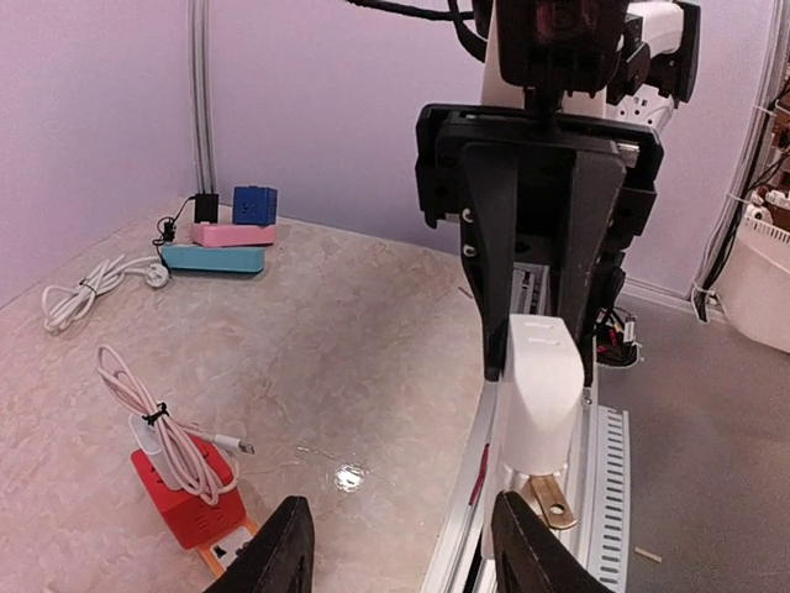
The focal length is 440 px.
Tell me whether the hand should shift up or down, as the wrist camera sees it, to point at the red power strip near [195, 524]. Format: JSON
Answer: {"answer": "down"}
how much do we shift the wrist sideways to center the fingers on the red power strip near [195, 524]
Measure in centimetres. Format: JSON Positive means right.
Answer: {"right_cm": -13.9}
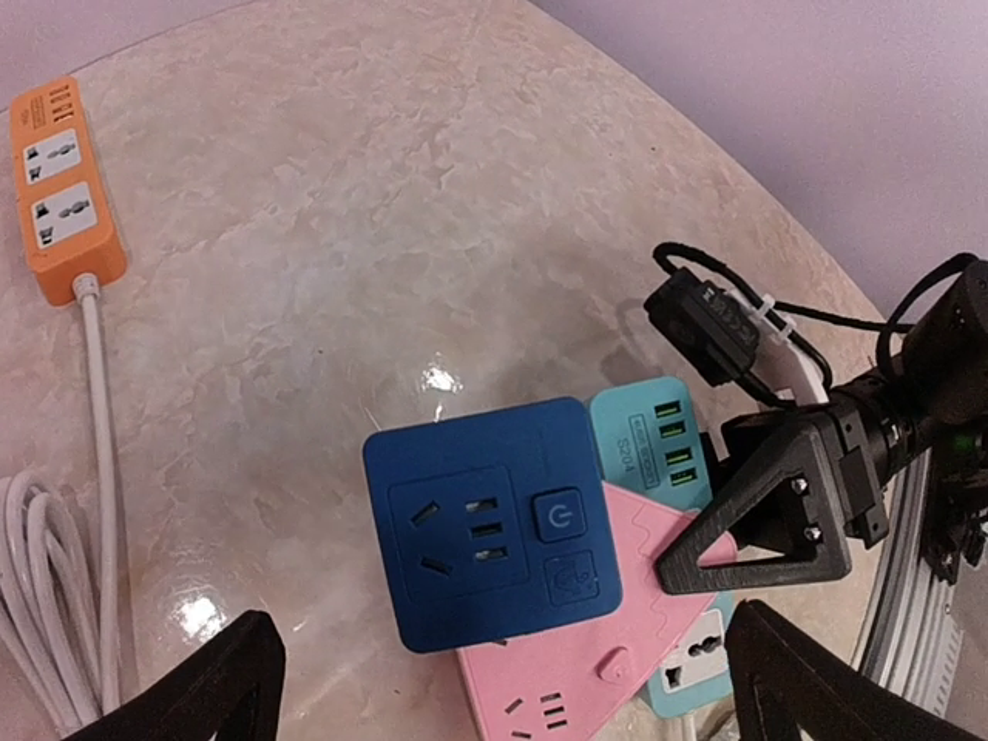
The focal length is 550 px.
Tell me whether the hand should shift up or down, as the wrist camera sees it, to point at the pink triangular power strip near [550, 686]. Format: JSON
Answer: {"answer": "down"}
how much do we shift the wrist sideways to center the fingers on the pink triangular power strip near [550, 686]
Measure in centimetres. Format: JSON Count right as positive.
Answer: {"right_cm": 1.9}
